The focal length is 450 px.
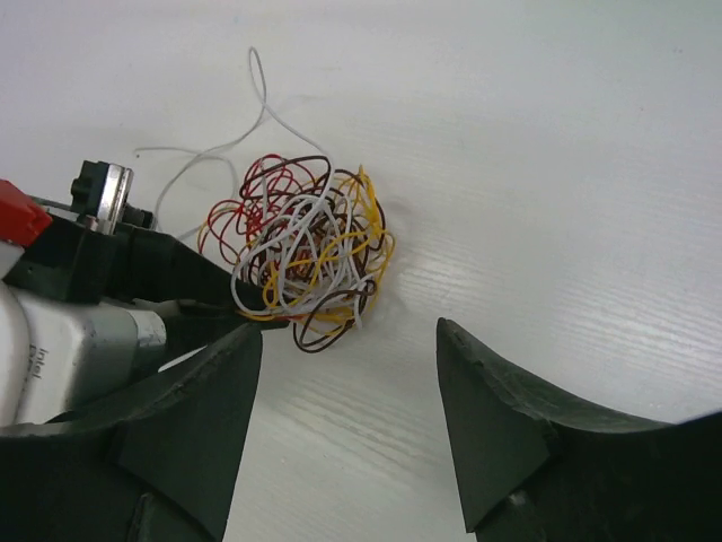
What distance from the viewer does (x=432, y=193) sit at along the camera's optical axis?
258mm

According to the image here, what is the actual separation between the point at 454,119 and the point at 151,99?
0.807 ft

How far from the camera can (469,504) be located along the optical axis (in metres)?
0.10

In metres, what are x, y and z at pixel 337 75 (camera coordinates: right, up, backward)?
(-0.017, 0.131, -0.293)

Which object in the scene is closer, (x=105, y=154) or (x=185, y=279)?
(x=185, y=279)

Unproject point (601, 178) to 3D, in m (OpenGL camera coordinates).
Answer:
(0.122, 0.049, -0.226)

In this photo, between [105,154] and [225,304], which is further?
[105,154]

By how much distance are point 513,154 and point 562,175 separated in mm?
28

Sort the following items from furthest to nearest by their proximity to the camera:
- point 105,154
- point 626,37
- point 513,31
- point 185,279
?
point 105,154 → point 513,31 → point 626,37 → point 185,279

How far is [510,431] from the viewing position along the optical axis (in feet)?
0.25

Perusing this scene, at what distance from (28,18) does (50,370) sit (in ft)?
1.55

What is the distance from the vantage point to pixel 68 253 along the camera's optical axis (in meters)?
0.14

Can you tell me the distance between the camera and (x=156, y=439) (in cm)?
7.4

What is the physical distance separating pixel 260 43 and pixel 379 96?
0.362ft

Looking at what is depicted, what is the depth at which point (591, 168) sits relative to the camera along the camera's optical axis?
0.23 meters

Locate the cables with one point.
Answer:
(305, 254)

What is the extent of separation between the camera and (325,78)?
0.972 ft

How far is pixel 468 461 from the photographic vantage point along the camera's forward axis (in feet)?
0.35

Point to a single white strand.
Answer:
(262,106)
